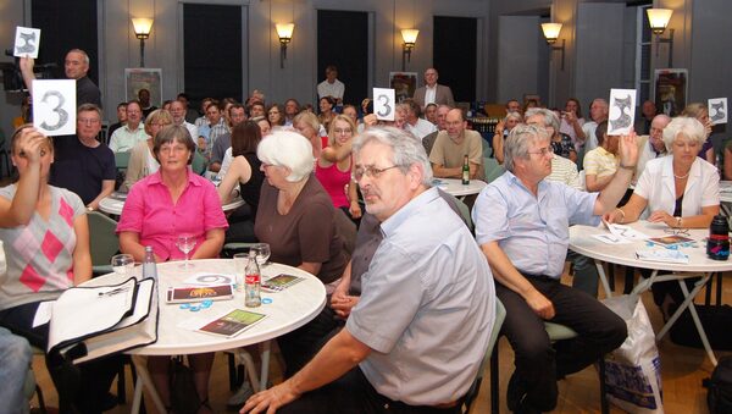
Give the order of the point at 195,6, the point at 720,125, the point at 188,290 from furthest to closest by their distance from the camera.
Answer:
the point at 195,6
the point at 720,125
the point at 188,290

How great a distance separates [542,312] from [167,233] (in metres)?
1.92

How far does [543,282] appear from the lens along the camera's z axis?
3602 mm

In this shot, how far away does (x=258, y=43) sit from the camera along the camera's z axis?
14156mm

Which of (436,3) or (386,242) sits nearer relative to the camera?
(386,242)

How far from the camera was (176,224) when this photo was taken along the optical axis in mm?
3750

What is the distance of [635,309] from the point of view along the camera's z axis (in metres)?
3.52

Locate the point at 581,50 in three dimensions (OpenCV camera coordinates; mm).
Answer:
(3804, -2759, 12797)

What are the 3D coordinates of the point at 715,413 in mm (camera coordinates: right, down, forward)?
(1664, 982, 3449)

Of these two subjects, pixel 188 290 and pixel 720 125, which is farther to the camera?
pixel 720 125

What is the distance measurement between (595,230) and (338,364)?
2.38 metres

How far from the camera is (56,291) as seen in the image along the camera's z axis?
332 cm

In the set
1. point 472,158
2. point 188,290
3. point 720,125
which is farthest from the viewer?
point 720,125

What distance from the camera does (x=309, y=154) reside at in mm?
3627

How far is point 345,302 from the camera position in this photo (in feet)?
10.7

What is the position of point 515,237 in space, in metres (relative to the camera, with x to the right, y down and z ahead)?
(0.74, 0.15, 3.60)

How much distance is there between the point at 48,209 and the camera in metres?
3.33

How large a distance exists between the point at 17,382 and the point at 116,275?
68 centimetres

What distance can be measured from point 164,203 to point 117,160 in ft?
13.3

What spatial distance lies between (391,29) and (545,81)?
137 inches

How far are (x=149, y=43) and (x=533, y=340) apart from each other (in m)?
12.1

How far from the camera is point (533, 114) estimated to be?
5.04 meters
